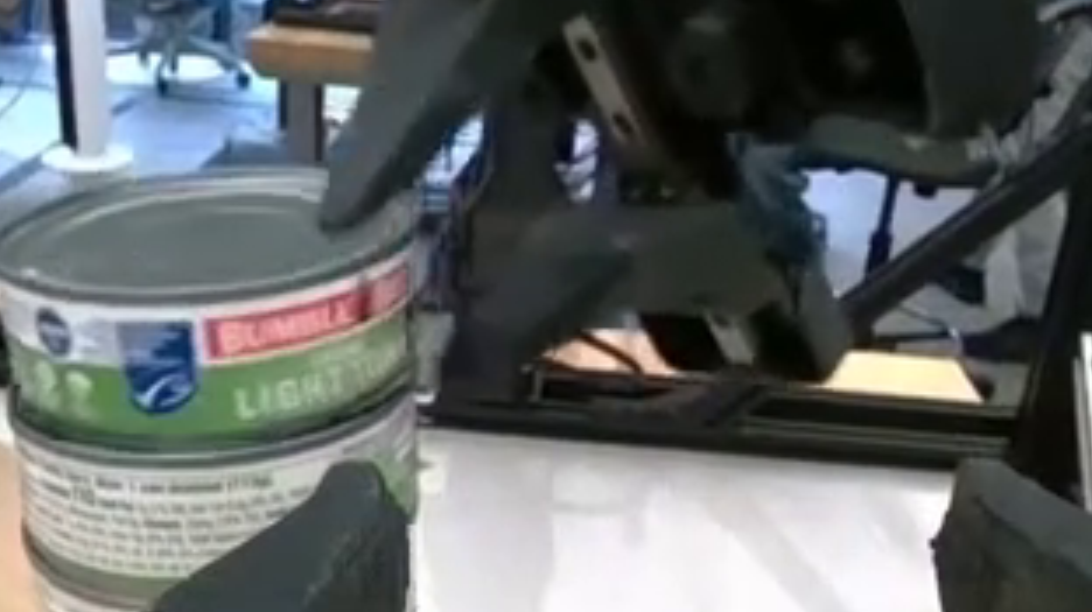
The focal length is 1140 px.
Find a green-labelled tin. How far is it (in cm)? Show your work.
Position in the image: (208, 319)
Endpoints: (3, 315), (409, 299)
Size in pixels = √((409 - 3)² + (315 - 299)²) = 406 px
Physical size ≈ 7.4 cm
Depth = focal length × physical size / size in pixels = 1140 × 7.4 / 406 = 20.8 cm
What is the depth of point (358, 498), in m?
0.10
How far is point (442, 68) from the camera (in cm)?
21.7
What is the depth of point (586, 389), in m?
0.76
